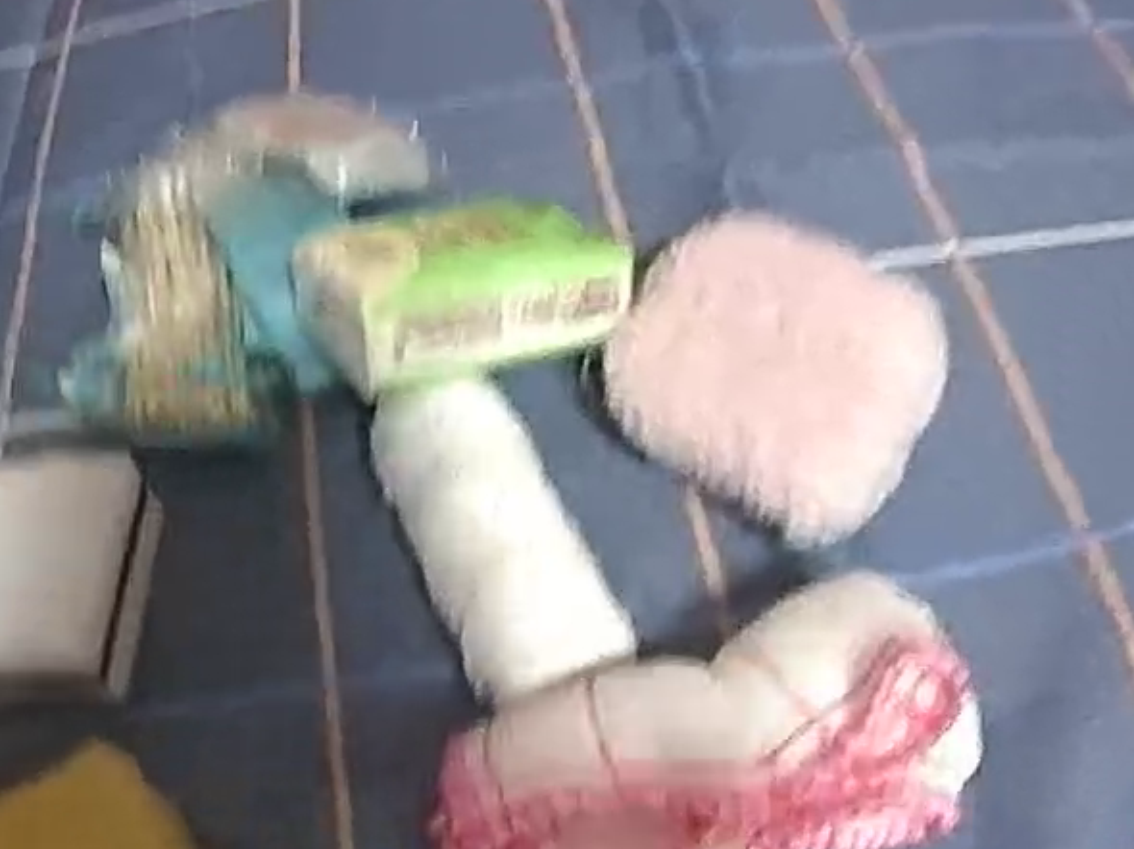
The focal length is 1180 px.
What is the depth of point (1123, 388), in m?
0.278
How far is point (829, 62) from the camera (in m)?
0.342
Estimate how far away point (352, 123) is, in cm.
30.3
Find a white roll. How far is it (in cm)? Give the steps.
Location: (525, 600)
Edges: (422, 569), (559, 505)
Size in the image = √((559 - 422)² + (569 - 505)²) = 151 px
Actual size ≈ 3.3 cm
Distance = focal length · actual size / size in the image = 1180 · 3.3 / 151 = 25.8 cm
